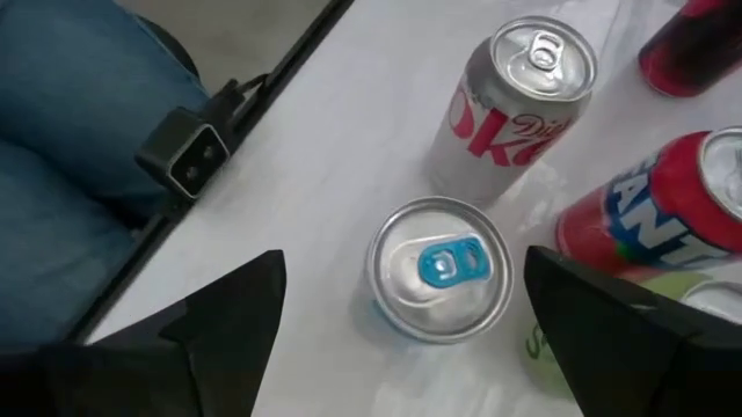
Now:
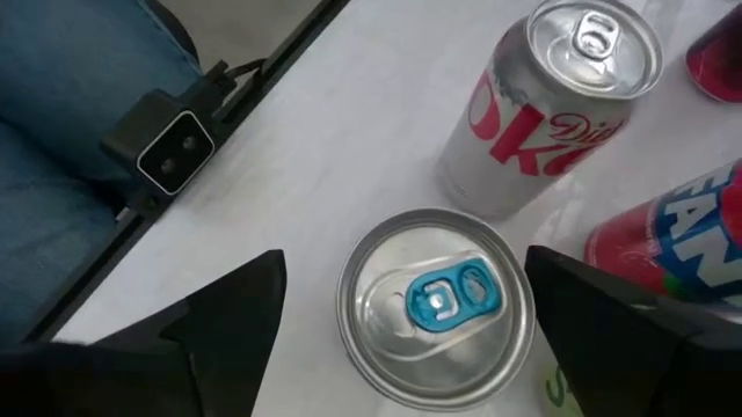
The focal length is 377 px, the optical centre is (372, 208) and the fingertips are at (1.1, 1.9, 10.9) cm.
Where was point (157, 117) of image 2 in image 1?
[182, 131]
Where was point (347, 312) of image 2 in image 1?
[375, 274]
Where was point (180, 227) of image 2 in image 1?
[201, 227]
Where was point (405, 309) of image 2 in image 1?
[417, 270]
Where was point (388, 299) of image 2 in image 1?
[404, 262]
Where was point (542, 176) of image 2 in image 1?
[512, 166]
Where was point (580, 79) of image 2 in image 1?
[533, 86]
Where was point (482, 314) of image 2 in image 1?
[475, 277]
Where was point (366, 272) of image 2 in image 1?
[389, 243]
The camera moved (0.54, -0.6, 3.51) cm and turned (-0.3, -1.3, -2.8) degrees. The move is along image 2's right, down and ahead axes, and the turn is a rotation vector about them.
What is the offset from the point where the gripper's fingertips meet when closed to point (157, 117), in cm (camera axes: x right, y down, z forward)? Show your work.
Match in image 1: (182, 131)
Lens distortion: small
Without the rotation = (182, 131) rotated by (0.3, 1.3, 2.8) degrees = (196, 121)
Shift in x = 196 − 157 = 39 px
Pixels from centre = 196 − 372 = -176 px
Depth = (focal length × move right − pixels from centre × move ahead) ÷ shift = (377 × 0.54 − (-176) × 3.51) ÷ 39 = (203.58 − (-617.76)) ÷ 39 = 821.34 ÷ 39 = 21.1 cm
Right of the camera ≈ -12.2 cm
Down from the camera ≈ -5.2 cm
From the fingertips = (right, down, depth) − fingertips = (-12.2, -5.2, 21.1) − (1.1, 1.9, 10.9) = (-13.3, -7.1, 10.2) cm
Is that point where the fingertips would close? no
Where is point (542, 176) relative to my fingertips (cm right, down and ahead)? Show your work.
Match in image 1: (512, 166)
Lens distortion: small
Without the rotation = (512, 166) rotated by (0.3, 1.3, 2.8) degrees = (524, 171)
Shift in x = 524 − 542 = -18 px
Pixels from centre = 524 − 372 = 152 px
Depth = (focal length × move right − pixels from centre × move ahead) ÷ shift = (377 × 0.54 − 152 × 3.51) ÷ (-18) = (203.58 − 533.52) ÷ (-18) = -329.94 ÷ (-18) = 18.3 cm
Right of the camera = (x − centre x) × depth ÷ focal length = (542 − 372) × 18.3 ÷ 377 = 8.3 cm
Down from the camera = (y − centre y) × depth ÷ focal length = (176 − 208) × 18.3 ÷ 377 = -1.6 cm
From the fingertips = (right, down, depth) − fingertips = (8.3, -1.6, 18.3) − (1.1, 1.9, 10.9) = (7.2, -3.5, 7.4) cm
Is that point where the fingertips would close? no
